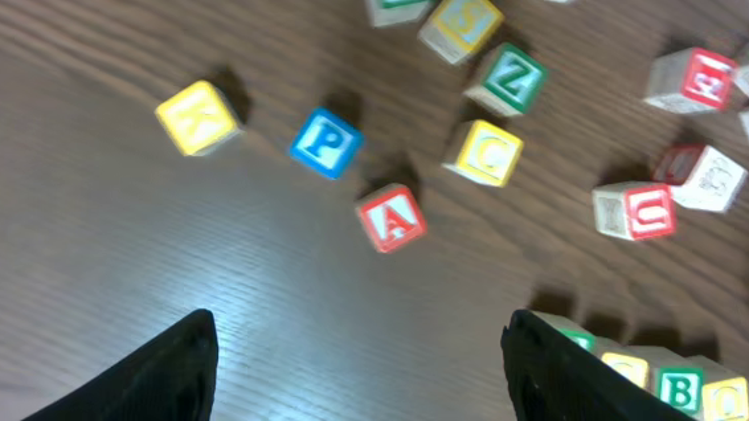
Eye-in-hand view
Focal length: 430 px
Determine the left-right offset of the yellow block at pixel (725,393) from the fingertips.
23.0cm to the right
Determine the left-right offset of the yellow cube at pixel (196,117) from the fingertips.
8.5cm to the left
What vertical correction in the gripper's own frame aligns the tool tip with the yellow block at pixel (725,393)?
16.2cm down
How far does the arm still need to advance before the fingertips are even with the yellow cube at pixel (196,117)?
14.9cm
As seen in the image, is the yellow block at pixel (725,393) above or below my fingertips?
below
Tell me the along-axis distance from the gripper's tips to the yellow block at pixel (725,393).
11.0cm
